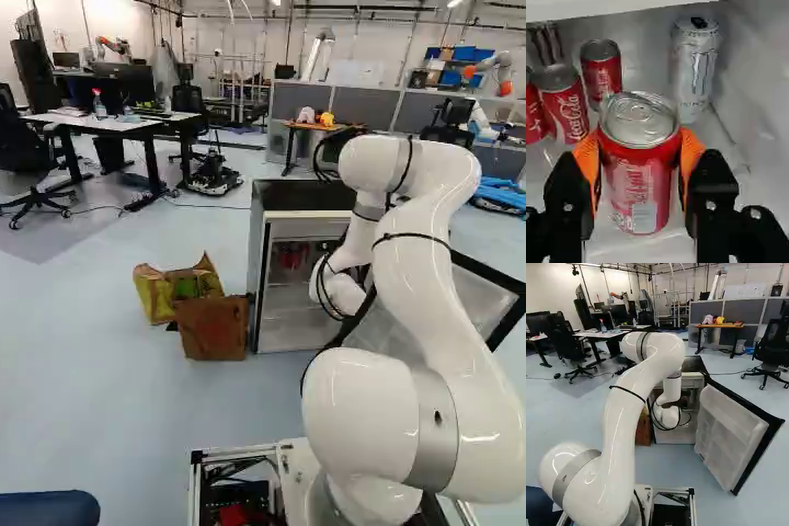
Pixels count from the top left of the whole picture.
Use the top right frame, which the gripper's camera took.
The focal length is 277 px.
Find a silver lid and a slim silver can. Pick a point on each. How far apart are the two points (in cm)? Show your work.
Silver lid: at (640, 119), depth ≈ 17.5 cm
Slim silver can: at (696, 65), depth ≈ 33.9 cm
Offset in the image plane ≈ 8.7 cm
Depth offset = 33.9 - 17.5 = 16.4 cm
Straight-line distance = √(offset in the image plane² + depth offset²) = √(8.7² + 16.4²) = 18.6 cm
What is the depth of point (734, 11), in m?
0.320
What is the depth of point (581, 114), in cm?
36.6
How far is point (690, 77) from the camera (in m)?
0.352
